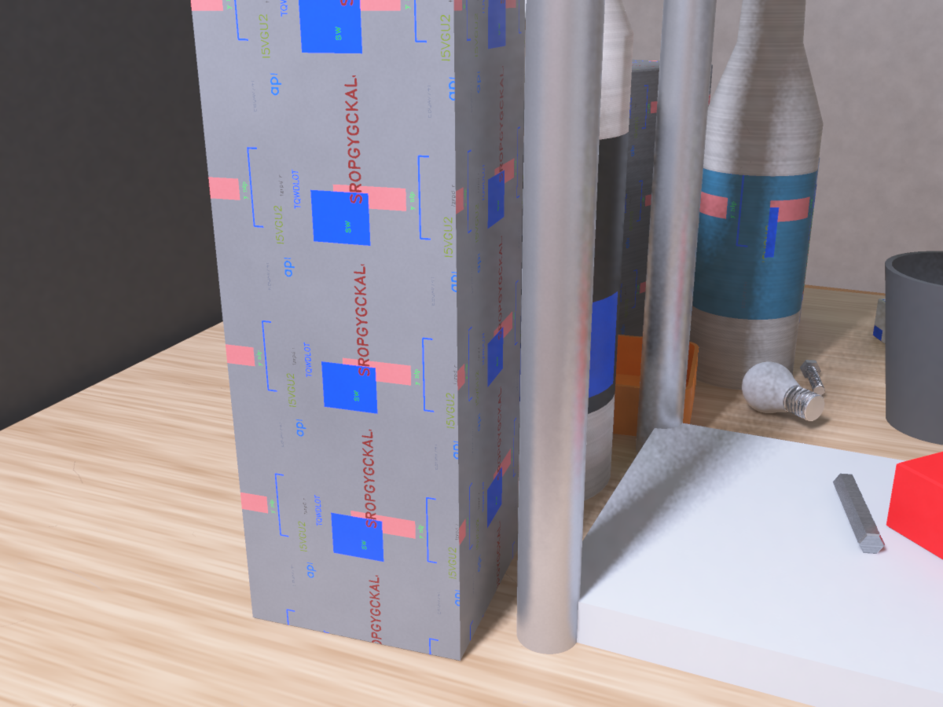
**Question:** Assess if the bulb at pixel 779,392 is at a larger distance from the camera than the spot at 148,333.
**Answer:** No.

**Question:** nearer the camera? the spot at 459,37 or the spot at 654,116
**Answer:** spot at 459,37

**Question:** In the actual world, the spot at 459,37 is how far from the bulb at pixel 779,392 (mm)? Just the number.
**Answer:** 291

